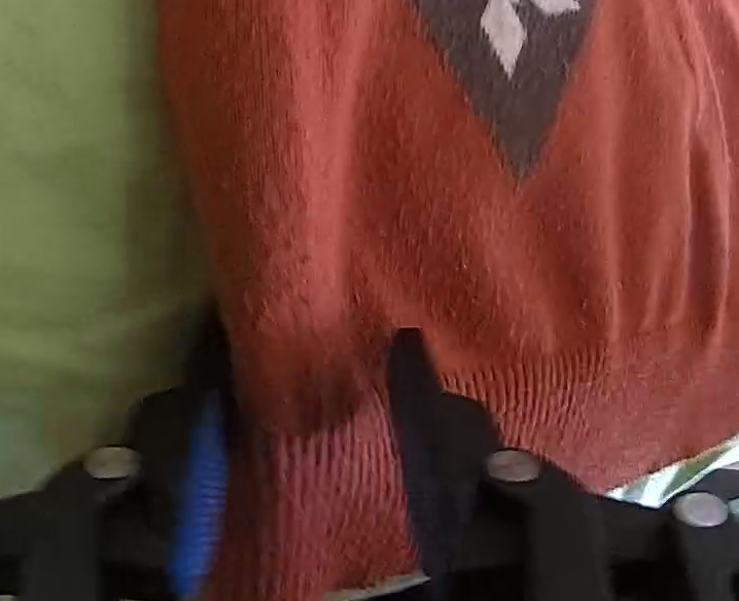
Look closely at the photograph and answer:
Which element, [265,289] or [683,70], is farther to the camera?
[683,70]

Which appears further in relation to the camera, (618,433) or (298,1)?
(618,433)

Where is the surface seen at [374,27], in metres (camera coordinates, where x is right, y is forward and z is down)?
(0.002, 0.130, -0.059)

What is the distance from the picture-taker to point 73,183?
0.097 metres

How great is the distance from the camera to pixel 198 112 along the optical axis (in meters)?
0.105

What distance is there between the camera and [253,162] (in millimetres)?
105

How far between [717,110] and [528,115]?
0.137 meters

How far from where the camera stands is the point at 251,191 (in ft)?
0.345

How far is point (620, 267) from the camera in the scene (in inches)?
7.04

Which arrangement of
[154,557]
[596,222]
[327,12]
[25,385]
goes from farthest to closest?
1. [596,222]
2. [327,12]
3. [25,385]
4. [154,557]

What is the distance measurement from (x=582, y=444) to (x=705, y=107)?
14.6cm

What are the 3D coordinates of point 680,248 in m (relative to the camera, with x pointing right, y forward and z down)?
(0.108, 0.201, -0.014)

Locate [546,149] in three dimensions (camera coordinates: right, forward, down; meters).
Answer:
(0.047, 0.159, -0.038)

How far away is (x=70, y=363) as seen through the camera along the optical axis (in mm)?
98

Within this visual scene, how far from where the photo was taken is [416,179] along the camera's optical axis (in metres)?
0.135

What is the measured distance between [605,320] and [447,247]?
63 millimetres

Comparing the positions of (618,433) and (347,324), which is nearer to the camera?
(347,324)

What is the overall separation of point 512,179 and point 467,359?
4.5 cm

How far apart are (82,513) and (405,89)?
0.352 feet

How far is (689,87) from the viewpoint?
211 millimetres

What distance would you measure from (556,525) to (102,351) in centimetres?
7.6

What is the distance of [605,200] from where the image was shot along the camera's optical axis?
0.174 metres

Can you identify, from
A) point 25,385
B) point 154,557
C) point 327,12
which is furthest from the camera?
point 327,12
